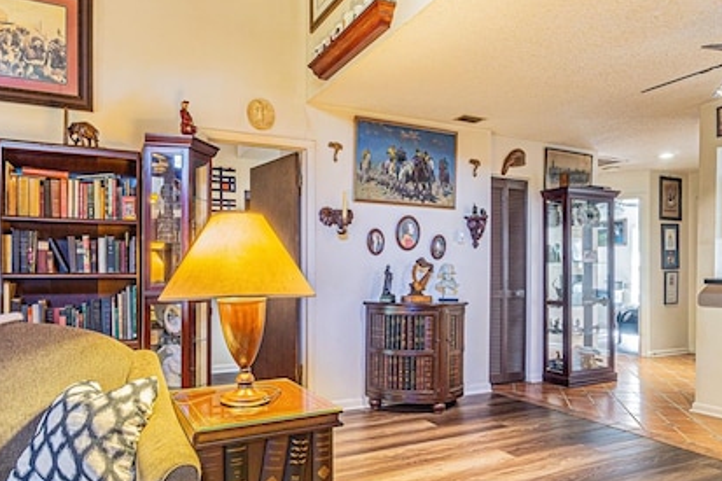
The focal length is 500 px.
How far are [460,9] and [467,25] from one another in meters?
0.18

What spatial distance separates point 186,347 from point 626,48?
10.5ft

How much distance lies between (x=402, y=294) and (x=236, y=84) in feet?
7.02

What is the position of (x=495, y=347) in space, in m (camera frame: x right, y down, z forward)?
(1.29, 1.05, 4.91)

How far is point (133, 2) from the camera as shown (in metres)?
3.34

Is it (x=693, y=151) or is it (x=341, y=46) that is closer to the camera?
(x=341, y=46)

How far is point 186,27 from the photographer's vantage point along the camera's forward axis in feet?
11.5

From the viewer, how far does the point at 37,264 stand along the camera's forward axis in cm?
275

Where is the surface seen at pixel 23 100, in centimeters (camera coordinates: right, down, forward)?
(-207, -85, 295)

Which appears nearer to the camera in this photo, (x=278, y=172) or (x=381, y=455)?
(x=381, y=455)

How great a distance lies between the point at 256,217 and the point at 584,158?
4.89 metres

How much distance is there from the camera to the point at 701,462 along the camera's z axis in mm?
2982

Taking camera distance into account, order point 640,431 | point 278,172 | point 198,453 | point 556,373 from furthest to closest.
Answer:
1. point 556,373
2. point 278,172
3. point 640,431
4. point 198,453

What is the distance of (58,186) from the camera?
2822 mm

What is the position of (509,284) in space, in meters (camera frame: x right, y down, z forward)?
(1.46, 0.45, 5.09)

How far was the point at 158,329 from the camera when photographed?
122 inches

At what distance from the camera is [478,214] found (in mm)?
4747

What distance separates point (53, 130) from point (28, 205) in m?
0.58

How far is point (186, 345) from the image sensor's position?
309 centimetres

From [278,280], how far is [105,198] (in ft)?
6.28

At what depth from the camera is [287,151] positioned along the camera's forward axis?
13.3ft

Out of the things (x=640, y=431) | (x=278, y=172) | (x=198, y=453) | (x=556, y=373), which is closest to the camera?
(x=198, y=453)
